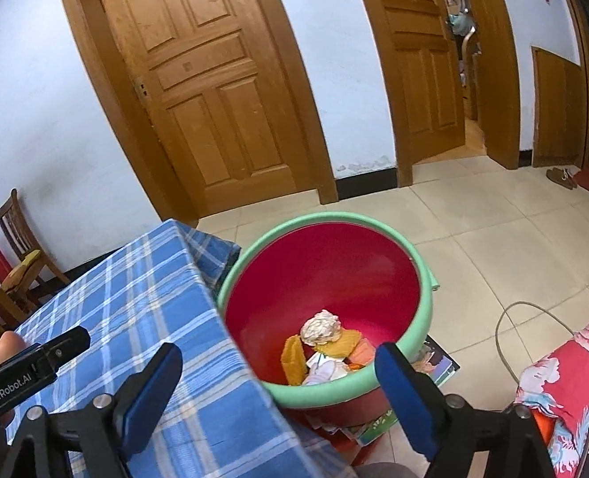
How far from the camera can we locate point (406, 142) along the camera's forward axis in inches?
49.97

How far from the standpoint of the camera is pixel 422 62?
4.270ft

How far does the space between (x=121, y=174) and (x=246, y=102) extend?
0.773 metres

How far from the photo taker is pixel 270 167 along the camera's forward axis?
1547 mm

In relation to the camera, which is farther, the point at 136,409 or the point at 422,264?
the point at 422,264

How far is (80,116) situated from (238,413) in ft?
5.147

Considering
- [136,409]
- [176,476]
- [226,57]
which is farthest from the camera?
[226,57]

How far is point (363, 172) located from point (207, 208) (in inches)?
38.17

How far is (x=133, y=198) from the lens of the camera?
1.324 metres

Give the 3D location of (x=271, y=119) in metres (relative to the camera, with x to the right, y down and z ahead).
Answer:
(-0.114, -0.655, 1.378)

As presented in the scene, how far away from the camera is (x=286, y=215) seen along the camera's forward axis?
1461 millimetres

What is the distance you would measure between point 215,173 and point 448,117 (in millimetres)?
1636

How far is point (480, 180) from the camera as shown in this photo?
131.8 centimetres

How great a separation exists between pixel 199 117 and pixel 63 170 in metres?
0.875

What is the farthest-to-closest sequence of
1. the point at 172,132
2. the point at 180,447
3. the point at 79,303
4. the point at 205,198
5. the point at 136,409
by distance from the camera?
the point at 205,198, the point at 172,132, the point at 79,303, the point at 180,447, the point at 136,409

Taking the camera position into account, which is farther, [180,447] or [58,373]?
[58,373]

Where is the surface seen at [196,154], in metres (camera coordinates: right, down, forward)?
(-0.559, -0.507, 1.470)

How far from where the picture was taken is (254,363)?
0.334 m

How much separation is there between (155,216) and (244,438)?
1.498 meters

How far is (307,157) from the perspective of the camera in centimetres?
151.3

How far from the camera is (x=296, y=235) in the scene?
1.219 ft

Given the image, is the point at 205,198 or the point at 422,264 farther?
the point at 205,198

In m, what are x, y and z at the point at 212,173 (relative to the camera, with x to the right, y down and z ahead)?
(-0.480, -0.399, 1.546)
